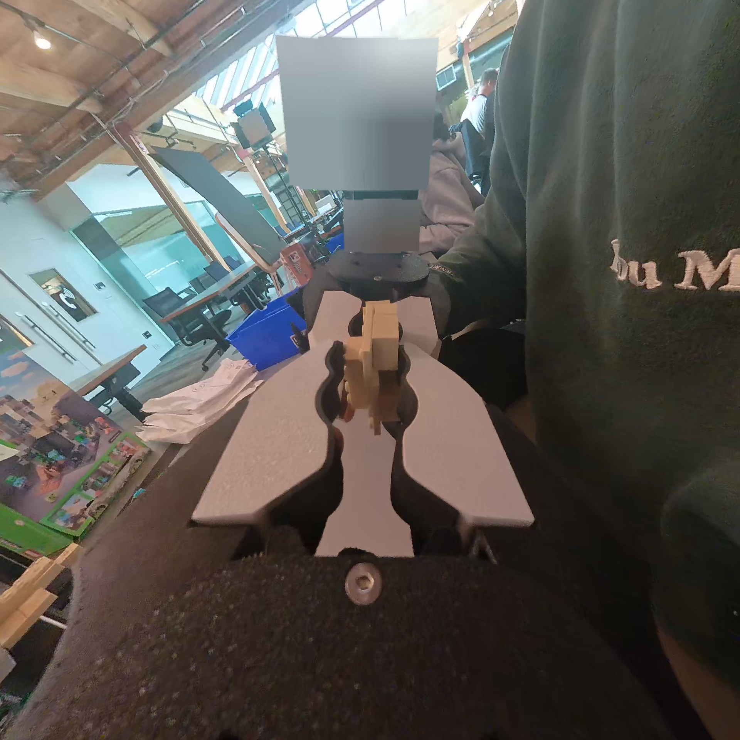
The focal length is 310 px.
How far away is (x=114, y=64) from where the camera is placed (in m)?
3.805

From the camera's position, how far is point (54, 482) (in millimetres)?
466

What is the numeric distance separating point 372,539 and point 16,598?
28.3cm

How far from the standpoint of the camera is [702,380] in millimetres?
123

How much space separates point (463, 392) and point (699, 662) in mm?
169

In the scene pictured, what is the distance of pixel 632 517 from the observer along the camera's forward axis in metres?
0.157

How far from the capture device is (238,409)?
0.089m

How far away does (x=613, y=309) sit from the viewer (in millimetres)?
162

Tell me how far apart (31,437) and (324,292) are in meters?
0.566

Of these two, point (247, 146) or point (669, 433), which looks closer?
point (669, 433)

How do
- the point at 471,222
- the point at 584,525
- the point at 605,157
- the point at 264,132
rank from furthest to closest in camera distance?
the point at 264,132 > the point at 471,222 > the point at 605,157 > the point at 584,525

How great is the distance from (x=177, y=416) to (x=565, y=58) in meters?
0.693

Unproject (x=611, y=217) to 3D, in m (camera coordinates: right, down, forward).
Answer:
(0.127, -0.080, 0.163)

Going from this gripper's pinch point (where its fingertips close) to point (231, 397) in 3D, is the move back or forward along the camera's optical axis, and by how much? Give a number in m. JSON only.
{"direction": "forward", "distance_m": 0.479}

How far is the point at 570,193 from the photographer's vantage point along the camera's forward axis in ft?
0.643

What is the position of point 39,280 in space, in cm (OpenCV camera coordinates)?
(-468.6, -127.5, 439.7)

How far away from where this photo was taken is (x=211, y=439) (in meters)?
0.079

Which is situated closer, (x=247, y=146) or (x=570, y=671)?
(x=570, y=671)

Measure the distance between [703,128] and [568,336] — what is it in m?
0.112

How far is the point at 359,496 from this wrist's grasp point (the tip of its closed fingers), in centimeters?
19.9

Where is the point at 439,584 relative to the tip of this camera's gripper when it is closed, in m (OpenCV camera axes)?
(0.012, 0.043, -0.095)

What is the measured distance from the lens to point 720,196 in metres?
0.106

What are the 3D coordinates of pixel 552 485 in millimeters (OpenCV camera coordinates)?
(41, 26, 70)

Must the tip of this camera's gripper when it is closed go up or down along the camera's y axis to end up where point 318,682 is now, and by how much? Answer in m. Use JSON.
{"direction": "down", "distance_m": 0.049}

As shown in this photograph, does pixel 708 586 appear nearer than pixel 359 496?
Yes

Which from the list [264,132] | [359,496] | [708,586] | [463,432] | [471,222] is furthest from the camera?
[264,132]

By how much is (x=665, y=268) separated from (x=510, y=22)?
6678mm
